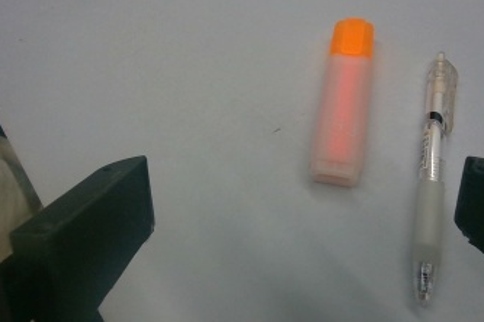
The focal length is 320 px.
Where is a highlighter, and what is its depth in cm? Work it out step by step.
Position in the image: (342, 112)
Endpoints: (322, 98), (368, 104)
Apparent span = √((368 − 322)² + (104 − 98)²) = 46 px
Real span ≈ 2.5 cm
Depth = focal length × real span ÷ apparent span = 320 × 2.5 ÷ 46 = 17.4 cm
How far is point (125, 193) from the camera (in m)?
0.08
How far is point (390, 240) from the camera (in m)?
0.14
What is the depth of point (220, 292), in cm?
13.6
